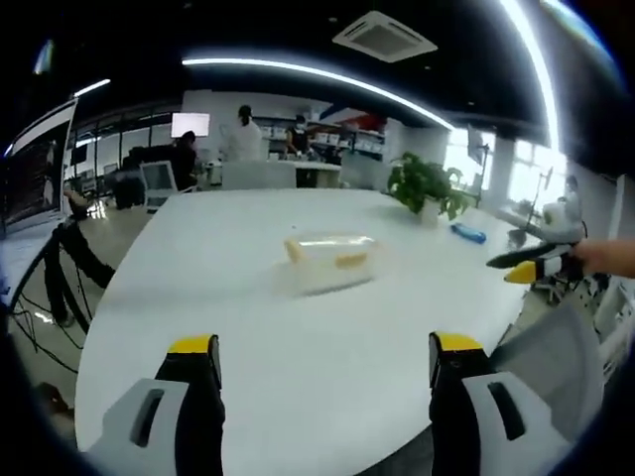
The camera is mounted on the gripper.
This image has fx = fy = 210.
| farther from lens, the white table at (248,327) or point (480,255) | point (480,255) |
| the potted plant at (427,186) distance from lens (cm) | 75 |
| depth of point (452,307) (cm) | 35 |
| nearest pick (point (243,103), point (215,312)) | point (215,312) |
| depth of point (159,308) (cm) | 26 |
